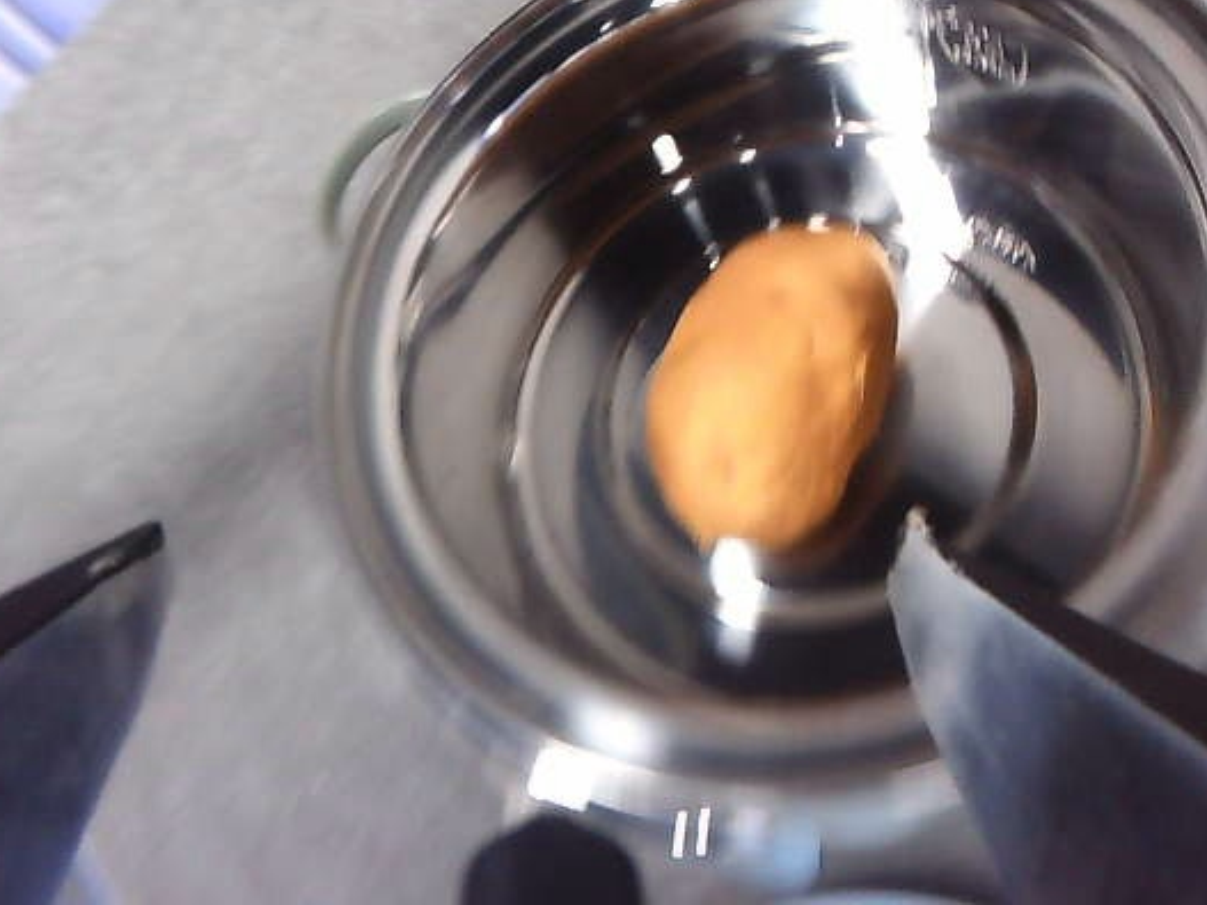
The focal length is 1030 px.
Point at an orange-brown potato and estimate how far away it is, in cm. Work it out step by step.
Position in the image: (775, 372)
Opposite edges: (756, 544), (784, 227)
Size in pixels = √((784 - 756)² + (544 - 227)²) = 318 px
True size ≈ 8.9 cm
Depth = focal length × true size / size in pixels = 1030 × 8.9 / 318 = 28.8 cm
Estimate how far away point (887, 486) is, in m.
0.31
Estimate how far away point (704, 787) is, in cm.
21.0
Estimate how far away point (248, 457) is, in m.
0.47
